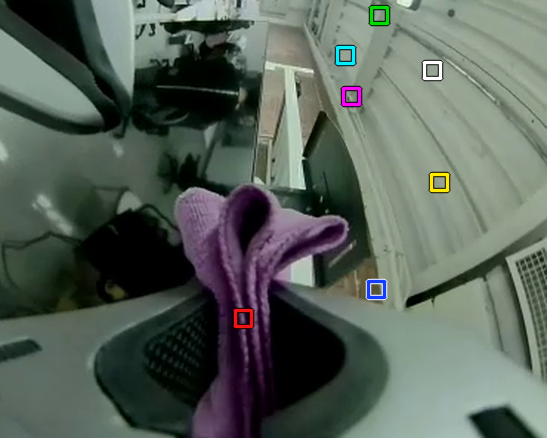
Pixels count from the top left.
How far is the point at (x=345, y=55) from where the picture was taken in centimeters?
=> 260.4 cm, roughly.
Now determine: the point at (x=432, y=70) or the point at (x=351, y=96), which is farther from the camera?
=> The point at (x=351, y=96).
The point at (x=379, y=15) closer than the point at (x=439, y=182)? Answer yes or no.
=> no
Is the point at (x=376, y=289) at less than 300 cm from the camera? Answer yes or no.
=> yes
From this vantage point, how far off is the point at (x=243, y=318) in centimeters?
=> 8.8 cm or so.
